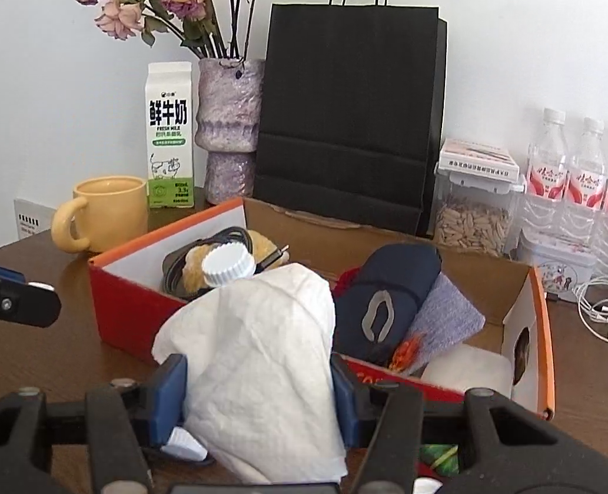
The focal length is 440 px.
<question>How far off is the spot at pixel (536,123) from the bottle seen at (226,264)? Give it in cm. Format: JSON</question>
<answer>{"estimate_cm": 50.0}</answer>
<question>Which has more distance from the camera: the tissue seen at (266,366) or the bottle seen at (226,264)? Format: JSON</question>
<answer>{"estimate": "bottle"}</answer>
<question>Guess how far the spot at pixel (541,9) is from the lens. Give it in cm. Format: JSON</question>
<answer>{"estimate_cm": 49.8}</answer>
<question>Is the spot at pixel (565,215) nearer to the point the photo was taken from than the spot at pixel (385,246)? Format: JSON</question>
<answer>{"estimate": false}</answer>
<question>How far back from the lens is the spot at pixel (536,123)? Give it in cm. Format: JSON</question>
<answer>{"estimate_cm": 55.5}</answer>
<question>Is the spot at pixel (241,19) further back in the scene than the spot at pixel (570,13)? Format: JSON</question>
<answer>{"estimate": true}</answer>
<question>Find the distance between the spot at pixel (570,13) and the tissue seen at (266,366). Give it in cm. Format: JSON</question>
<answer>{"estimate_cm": 65.4}</answer>
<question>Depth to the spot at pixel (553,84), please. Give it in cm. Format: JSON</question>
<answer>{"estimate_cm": 52.7}</answer>
